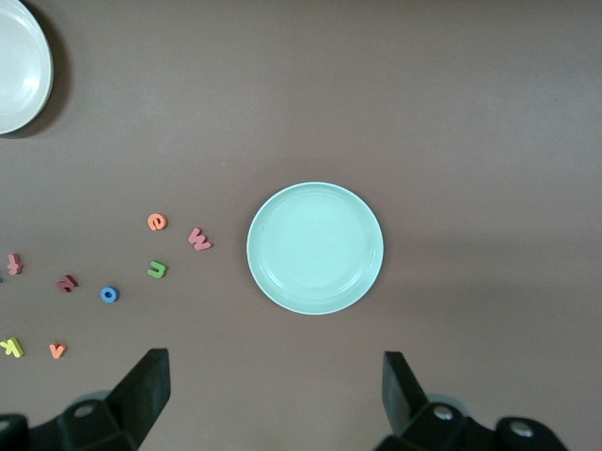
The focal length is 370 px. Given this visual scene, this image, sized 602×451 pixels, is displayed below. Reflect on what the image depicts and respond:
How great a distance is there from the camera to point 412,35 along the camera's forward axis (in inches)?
19.60

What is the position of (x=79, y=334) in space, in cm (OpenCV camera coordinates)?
(-37.0, 17.7, 59.6)

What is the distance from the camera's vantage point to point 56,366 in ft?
1.993

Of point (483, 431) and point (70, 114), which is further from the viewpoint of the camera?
point (70, 114)

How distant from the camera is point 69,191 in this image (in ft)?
1.818

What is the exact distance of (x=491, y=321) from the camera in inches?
22.21

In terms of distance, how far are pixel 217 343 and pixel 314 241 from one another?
0.233m

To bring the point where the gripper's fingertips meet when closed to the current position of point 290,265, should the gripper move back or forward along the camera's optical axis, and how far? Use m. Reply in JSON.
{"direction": "forward", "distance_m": 0.392}

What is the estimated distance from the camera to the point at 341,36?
50.1 centimetres

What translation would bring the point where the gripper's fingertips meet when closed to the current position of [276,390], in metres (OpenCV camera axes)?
(-0.034, 0.211, 0.436)

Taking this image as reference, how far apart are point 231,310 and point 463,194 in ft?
1.297

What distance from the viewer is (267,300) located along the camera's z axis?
0.573m

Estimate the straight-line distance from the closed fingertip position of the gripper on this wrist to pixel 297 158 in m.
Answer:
0.402

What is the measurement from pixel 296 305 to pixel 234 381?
7.00 inches

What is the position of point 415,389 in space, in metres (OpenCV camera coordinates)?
(0.036, 0.053, 0.117)

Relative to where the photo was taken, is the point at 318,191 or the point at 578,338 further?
the point at 578,338

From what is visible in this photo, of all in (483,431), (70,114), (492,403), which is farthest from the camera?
(492,403)

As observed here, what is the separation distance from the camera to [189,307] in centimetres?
58.0

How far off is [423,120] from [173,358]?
0.539 m

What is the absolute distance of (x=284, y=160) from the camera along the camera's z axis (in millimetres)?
534

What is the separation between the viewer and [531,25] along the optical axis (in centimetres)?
49.1

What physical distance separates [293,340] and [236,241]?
18.4 centimetres

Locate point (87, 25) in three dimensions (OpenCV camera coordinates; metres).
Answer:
(-0.307, -0.286, 0.511)

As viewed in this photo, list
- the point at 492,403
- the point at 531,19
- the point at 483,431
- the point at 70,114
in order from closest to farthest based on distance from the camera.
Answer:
the point at 483,431, the point at 531,19, the point at 70,114, the point at 492,403

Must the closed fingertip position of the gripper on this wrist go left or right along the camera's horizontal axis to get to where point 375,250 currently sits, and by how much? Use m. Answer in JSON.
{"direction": "right", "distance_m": 0.116}

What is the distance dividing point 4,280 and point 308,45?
0.602 meters

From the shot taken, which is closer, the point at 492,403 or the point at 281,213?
the point at 281,213
